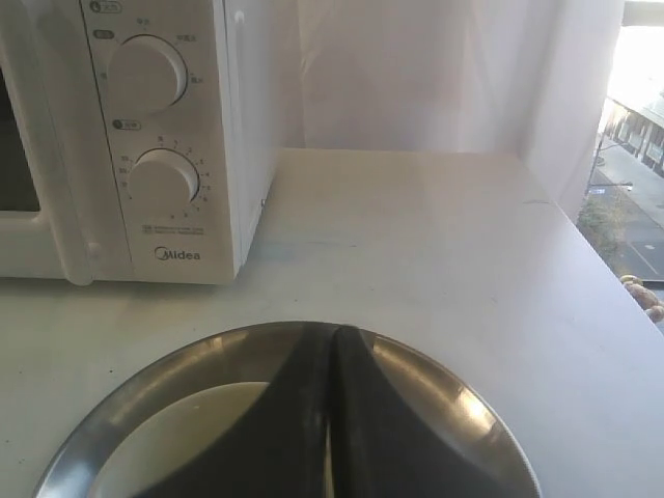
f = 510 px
camera range to the spot at pixel (461,130) = 32.7 inches
viewer distance to the spot at pixel (296,39) = 30.9 inches
more distant of the spot at pixel (141,409) / the spot at pixel (190,450) = The spot at pixel (141,409)
